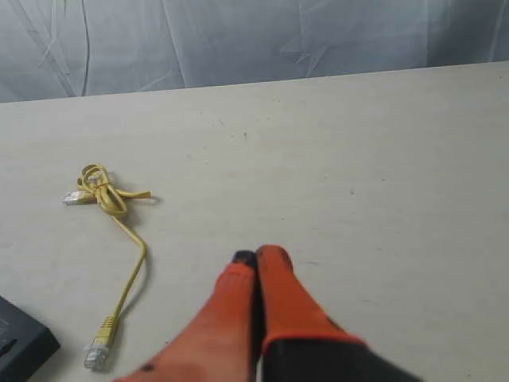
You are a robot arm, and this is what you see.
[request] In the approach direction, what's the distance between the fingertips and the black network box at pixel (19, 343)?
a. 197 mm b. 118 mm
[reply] b
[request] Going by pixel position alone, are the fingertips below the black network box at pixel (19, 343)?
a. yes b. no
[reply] b
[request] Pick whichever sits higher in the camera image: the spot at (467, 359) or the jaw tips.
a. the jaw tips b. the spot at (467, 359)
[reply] a
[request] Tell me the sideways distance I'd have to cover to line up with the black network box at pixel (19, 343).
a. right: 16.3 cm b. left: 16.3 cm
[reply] b
